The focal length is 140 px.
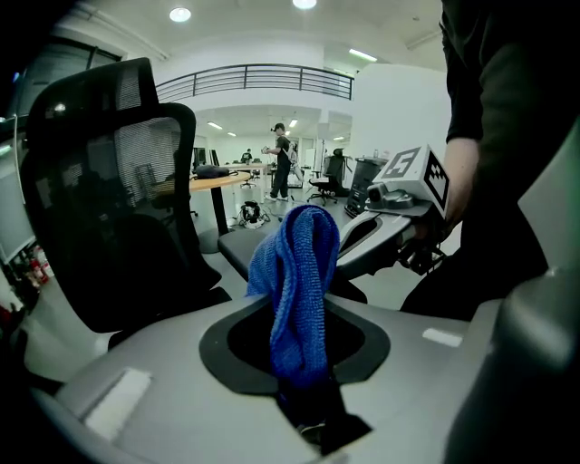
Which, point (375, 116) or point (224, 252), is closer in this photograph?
point (224, 252)

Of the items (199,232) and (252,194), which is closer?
(199,232)

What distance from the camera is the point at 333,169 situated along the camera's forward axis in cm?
265.3

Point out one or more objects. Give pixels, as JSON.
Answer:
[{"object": "blue knitted cloth", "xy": [304, 281]}]

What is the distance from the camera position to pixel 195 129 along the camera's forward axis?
0.244m

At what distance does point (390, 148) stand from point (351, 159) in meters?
1.162

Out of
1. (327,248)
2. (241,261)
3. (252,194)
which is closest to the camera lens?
(327,248)

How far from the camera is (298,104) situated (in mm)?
2814

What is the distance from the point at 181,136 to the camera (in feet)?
0.741

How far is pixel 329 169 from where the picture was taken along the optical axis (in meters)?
2.719

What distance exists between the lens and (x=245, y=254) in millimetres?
180

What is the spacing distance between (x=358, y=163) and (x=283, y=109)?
276.7 centimetres

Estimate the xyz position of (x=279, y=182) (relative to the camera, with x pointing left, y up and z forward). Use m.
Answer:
(0.266, 0.958, 2.824)

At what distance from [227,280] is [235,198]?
8.221 feet

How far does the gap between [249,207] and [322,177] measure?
64.41 inches

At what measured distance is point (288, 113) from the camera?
130.65 inches

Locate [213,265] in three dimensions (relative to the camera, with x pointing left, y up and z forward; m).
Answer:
(0.817, -0.393, 1.278)

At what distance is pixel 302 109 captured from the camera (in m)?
2.980
